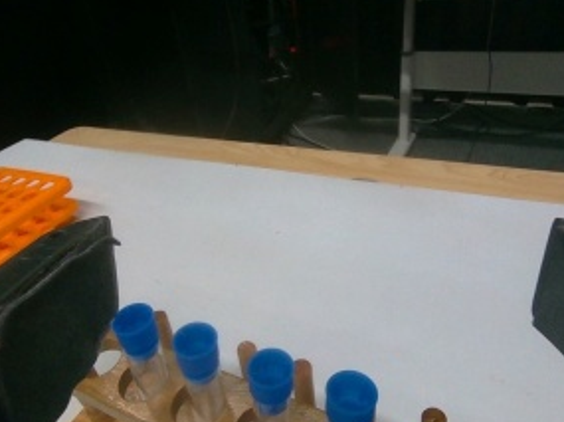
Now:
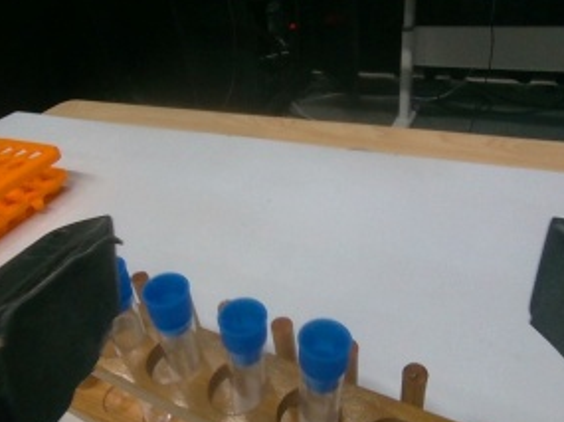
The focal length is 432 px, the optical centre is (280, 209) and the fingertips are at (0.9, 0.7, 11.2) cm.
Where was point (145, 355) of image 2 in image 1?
[169, 400]
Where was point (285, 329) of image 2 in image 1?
[304, 372]
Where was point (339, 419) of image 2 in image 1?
out of view
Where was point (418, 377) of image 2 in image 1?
out of view
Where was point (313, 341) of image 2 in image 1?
[340, 393]
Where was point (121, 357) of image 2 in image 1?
[145, 401]
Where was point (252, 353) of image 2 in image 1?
[279, 403]
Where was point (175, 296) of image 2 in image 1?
[203, 345]
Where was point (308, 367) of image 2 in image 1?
[336, 419]
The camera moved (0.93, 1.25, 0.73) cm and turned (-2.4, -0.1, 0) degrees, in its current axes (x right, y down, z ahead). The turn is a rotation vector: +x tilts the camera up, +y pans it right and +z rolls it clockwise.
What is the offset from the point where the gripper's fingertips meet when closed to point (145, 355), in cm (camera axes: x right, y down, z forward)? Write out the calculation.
Match in image 1: (169, 400)
Lens distortion: small
With the camera's turn undone = (169, 400) rotated by (2.4, 0.1, 0) degrees = (172, 379)
Disparity in x = 172 − 145 = 27 px
Pixels from centre = 172 − 280 = -108 px
Depth = (focal length × move right − pixels from centre × move ahead) ÷ disparity = (432 × 0.93 − (-108) × 0.73) ÷ 27 = (401.76 − (-78.84)) ÷ 27 = 480.6 ÷ 27 = 17.8 cm
Right of the camera = (x − centre x) × depth ÷ focal length = (145 − 280) × 17.8 ÷ 432 = -5.6 cm
Down from the camera = (y − centre y) × depth ÷ focal length = (355 − 209) × 17.8 ÷ 432 = 6.0 cm
Offset = (right, down, depth) − fingertips = (-5.6, 6.0, 17.8) − (0.9, 0.7, 11.2) = (-6.5, 5.3, 6.6) cm
Between the fingers? no
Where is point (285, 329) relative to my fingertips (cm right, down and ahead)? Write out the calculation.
Match in image 1: (304, 372)
Lens distortion: small
With the camera's turn undone = (304, 372) rotated by (2.4, 0.1, 0) degrees = (304, 352)
Disparity in y = 352 − 329 = 23 px
Pixels from centre = 352 − 209 = 143 px
Depth = (focal length × move down − pixels from centre × move ahead) ÷ disparity = (432 × 1.25 − 143 × 0.73) ÷ 23 = (540 − 104.39) ÷ 23 = 435.61 ÷ 23 = 18.9 cm
Right of the camera = (x − centre x) × depth ÷ focal length = (285 − 280) × 18.9 ÷ 432 = 0.2 cm
Down from the camera = (y − centre y) × depth ÷ focal length = (329 − 209) × 18.9 ÷ 432 = 5.2 cm
Offset = (right, down, depth) − fingertips = (0.2, 5.2, 18.9) − (0.9, 0.7, 11.2) = (-0.7, 4.5, 7.7) cm
Between the fingers? no
